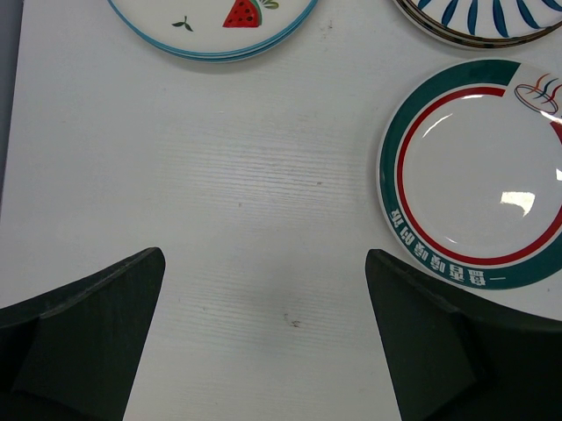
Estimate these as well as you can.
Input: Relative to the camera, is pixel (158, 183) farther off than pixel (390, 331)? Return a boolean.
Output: true
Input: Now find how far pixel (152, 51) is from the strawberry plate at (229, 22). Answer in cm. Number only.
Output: 7.7
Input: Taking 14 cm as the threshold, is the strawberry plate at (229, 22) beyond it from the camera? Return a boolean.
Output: true
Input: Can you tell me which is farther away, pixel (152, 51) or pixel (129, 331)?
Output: pixel (152, 51)
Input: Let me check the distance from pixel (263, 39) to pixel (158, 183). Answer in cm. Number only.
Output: 15.6
